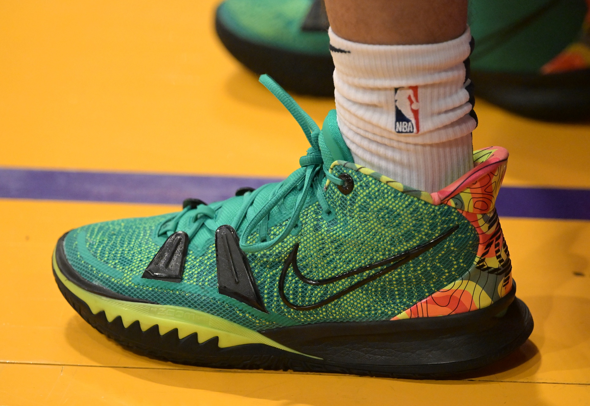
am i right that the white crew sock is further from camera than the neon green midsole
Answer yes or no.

No

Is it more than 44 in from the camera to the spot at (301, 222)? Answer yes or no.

No

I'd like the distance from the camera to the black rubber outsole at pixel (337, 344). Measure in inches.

Approx. 21.8 in

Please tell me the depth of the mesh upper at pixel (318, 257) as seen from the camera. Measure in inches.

Approx. 21.0 in

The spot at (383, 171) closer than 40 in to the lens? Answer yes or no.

Yes

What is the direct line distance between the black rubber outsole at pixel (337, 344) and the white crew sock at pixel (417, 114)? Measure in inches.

Approx. 6.4 in

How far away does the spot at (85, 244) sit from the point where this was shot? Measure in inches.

Approx. 23.5 in

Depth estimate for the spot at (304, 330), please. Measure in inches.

Approx. 21.7 in

